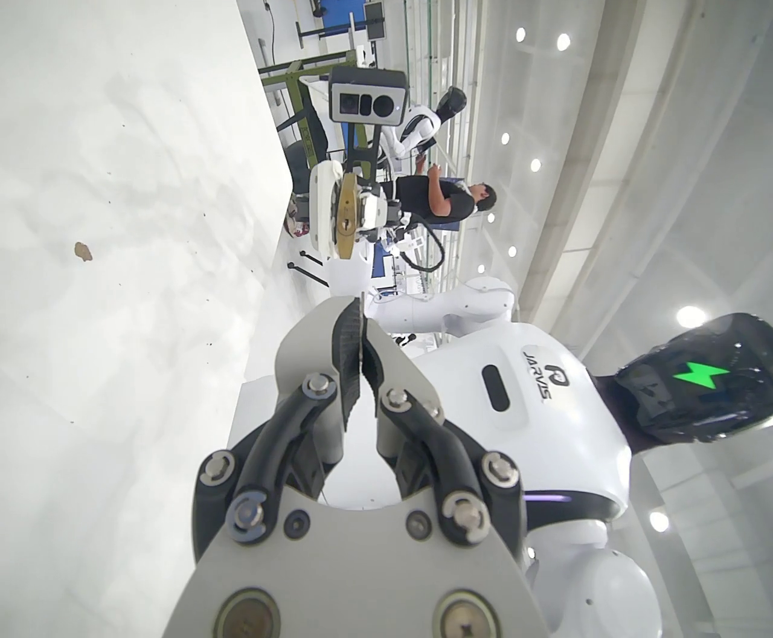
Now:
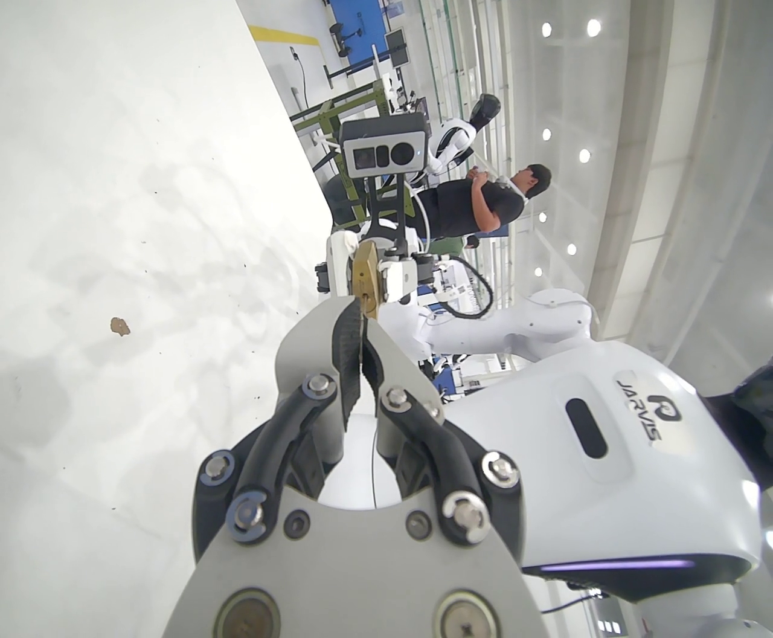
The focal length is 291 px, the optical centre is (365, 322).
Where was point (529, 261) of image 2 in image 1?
[474, 258]
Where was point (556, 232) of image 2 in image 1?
[501, 234]
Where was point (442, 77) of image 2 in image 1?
[416, 60]
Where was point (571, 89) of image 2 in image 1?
[533, 98]
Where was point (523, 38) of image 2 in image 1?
[498, 39]
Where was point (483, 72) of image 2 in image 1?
[455, 64]
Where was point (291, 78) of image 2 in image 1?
[259, 29]
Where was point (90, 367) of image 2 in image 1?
[54, 284]
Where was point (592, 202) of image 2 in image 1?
[536, 210]
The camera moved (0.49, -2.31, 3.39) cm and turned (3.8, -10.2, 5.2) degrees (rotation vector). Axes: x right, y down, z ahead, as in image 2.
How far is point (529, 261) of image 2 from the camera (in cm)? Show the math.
In image 1: (474, 258)
Lens distortion: small
Without the rotation = (474, 258) rotated by (-3.8, 10.2, -5.2) degrees = (530, 261)
Shift in x = 530 - 529 = 1 px, too small to triangulate
Estimated depth ≈ 534.8 cm
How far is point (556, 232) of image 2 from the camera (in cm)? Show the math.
In image 1: (501, 234)
Lens distortion: small
Without the rotation = (501, 234) rotated by (-3.8, 10.2, -5.2) degrees = (558, 231)
Shift in x = 558 - 556 = 2 px, too small to triangulate
Estimated depth ≈ 473.6 cm
